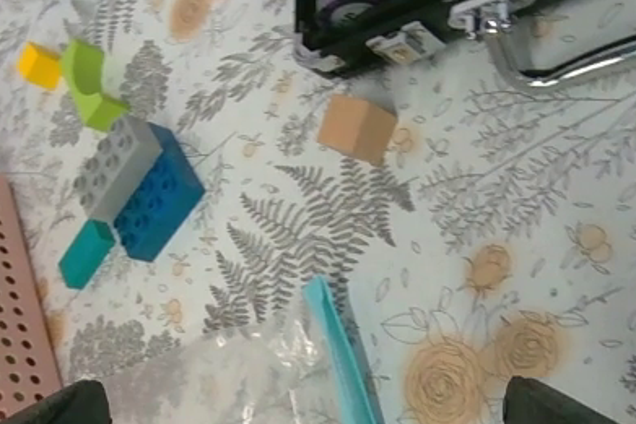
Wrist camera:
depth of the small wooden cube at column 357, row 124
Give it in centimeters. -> ~33.2 cm
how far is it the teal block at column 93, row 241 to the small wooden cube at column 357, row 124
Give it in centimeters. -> ~23.5 cm
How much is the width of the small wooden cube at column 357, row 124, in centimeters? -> ~3.4 cm
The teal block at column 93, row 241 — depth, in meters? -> ~0.488 m
